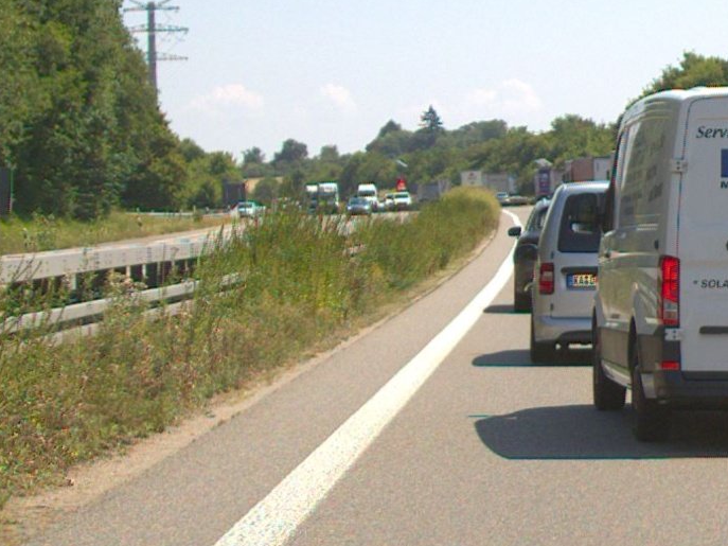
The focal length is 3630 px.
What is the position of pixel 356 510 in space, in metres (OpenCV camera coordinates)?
(-0.04, 1.20, 18.59)

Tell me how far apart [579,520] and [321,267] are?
24861 mm

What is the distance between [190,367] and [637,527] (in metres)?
9.16

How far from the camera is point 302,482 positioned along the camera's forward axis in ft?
66.2

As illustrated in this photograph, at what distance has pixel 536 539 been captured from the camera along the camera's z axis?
17081 millimetres

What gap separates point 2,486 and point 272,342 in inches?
579

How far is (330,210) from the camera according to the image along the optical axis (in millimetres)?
45588

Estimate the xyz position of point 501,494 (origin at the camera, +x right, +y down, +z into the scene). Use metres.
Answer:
(0.73, 1.17, 19.32)

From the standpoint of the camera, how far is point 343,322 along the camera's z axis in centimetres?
4013

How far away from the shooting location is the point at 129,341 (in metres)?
26.3

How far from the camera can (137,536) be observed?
17.1m

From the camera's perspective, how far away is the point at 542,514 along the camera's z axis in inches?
725

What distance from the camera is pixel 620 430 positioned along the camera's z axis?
25.1 meters

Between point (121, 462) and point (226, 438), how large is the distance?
272 cm

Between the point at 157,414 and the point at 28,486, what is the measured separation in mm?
5456

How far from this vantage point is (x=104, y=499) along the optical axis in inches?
781

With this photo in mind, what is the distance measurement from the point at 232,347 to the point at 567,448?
27.4ft

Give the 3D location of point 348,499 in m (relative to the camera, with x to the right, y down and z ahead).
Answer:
(-0.08, 1.19, 19.25)
